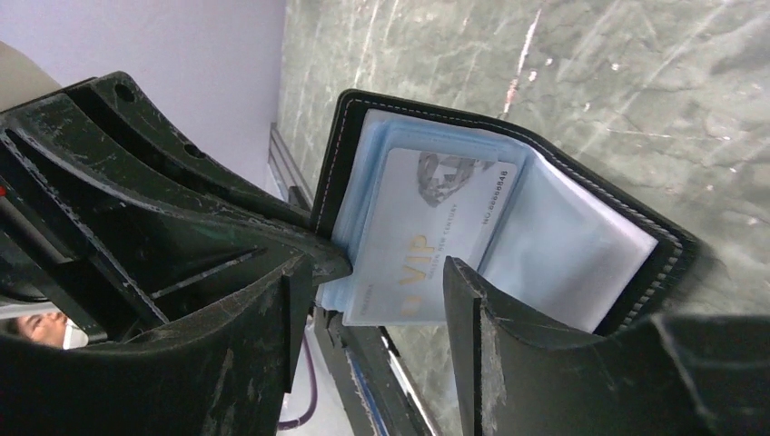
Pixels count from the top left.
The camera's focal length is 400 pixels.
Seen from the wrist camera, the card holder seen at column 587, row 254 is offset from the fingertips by 7 centimeters right.
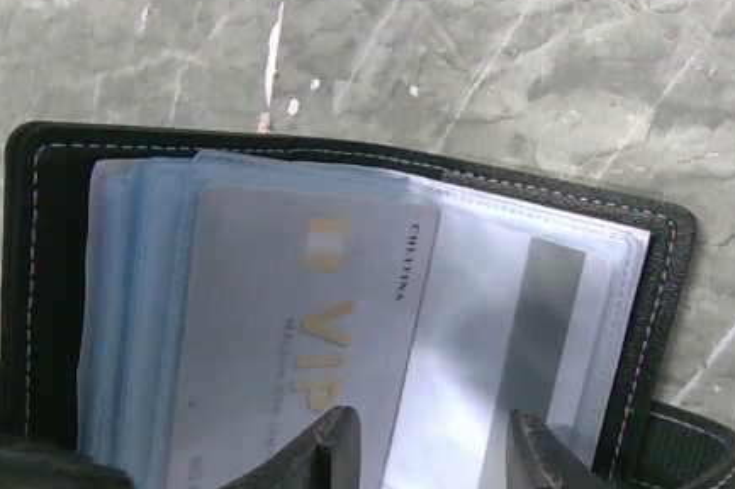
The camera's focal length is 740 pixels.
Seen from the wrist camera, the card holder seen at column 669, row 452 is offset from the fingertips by 5 centimeters right.
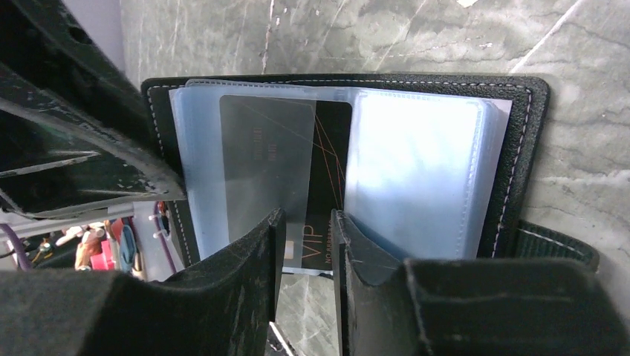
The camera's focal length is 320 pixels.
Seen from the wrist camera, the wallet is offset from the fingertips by 6 centimeters right.
